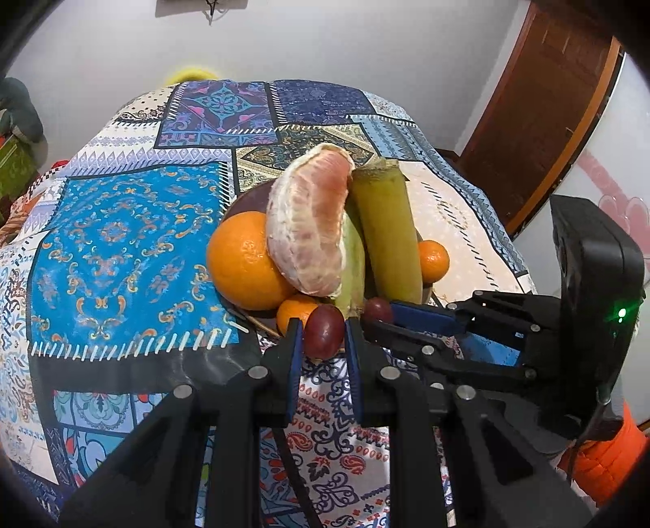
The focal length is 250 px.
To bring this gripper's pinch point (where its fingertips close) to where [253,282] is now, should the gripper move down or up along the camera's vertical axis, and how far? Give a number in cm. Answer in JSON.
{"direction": "up", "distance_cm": 2.3}

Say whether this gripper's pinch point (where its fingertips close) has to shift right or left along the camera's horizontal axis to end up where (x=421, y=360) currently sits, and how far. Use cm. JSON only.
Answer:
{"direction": "right", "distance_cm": 5.1}

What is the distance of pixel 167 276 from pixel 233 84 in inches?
18.20

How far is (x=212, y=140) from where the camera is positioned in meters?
0.322

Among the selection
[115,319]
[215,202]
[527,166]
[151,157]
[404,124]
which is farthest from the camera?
[527,166]

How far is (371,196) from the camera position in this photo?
0.148 m

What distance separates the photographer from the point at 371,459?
0.126m

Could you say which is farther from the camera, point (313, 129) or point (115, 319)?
point (313, 129)

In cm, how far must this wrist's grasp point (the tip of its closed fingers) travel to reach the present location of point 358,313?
4.1

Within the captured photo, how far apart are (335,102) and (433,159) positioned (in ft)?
0.772

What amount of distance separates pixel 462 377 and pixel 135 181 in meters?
0.369

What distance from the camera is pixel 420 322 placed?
0.529 feet

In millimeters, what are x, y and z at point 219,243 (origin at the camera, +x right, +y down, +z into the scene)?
(-62, -11, 136)

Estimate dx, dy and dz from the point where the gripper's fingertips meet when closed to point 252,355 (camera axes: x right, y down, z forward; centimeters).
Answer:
(-5.0, 2.9, 2.7)

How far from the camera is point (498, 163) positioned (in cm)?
152.4

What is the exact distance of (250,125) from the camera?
1.211 ft

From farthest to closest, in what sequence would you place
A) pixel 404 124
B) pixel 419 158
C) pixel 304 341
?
pixel 404 124 > pixel 419 158 > pixel 304 341

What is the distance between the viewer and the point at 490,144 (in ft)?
5.053

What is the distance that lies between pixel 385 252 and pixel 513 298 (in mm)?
103

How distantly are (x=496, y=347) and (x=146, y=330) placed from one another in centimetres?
31.9

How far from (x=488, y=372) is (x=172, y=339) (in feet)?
0.637

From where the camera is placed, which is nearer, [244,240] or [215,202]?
[244,240]

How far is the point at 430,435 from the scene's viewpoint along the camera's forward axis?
0.161 ft

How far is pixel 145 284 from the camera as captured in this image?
0.162 metres

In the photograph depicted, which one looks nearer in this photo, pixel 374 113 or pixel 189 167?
pixel 189 167

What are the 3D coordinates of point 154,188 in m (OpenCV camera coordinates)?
(-0.202, -0.087, 0.236)

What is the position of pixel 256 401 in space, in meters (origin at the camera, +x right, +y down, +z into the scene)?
(-0.022, 0.044, 0.068)
